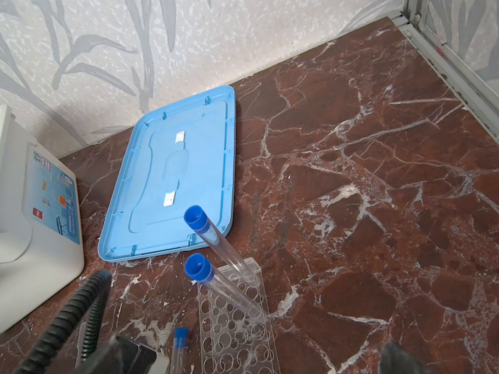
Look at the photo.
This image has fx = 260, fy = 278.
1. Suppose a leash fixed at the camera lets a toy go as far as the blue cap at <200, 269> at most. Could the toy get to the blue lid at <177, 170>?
No
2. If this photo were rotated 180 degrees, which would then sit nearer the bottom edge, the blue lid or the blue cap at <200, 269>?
The blue lid
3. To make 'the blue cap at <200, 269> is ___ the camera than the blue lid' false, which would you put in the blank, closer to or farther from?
Farther from
